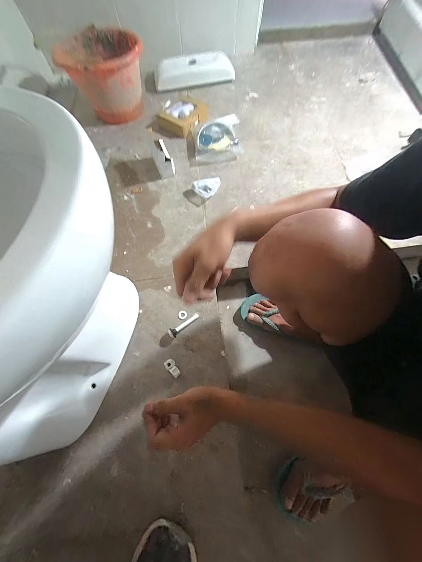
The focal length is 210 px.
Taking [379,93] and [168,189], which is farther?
[379,93]

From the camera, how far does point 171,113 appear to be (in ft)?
2.604

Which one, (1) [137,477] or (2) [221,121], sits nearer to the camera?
(1) [137,477]

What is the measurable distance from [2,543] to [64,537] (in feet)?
0.384

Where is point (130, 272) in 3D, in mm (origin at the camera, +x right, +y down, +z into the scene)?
(-223, -22, 573)

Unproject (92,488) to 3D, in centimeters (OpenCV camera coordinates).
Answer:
(-23.3, 40.6, 40.3)

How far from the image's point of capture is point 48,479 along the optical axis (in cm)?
41.0

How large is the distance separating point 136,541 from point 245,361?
382mm

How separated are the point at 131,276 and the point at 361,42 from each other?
1659 millimetres

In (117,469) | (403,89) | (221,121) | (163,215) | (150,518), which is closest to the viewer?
(150,518)

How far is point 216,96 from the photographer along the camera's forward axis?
2.768 feet

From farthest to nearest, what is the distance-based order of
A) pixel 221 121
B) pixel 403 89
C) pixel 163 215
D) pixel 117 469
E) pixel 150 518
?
pixel 403 89, pixel 221 121, pixel 163 215, pixel 117 469, pixel 150 518

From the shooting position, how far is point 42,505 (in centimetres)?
39.6

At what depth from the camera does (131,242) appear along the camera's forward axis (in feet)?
2.009

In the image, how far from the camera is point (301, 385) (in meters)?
0.531

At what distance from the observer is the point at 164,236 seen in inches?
24.21

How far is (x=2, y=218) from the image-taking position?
12.28 inches

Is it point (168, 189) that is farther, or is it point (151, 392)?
point (168, 189)

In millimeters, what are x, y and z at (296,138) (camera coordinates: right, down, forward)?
(317, -527, 762)

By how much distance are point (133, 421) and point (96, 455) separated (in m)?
0.092

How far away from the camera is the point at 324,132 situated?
0.774 meters

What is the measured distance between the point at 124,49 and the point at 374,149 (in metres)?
1.001

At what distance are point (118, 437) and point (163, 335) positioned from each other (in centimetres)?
22.1
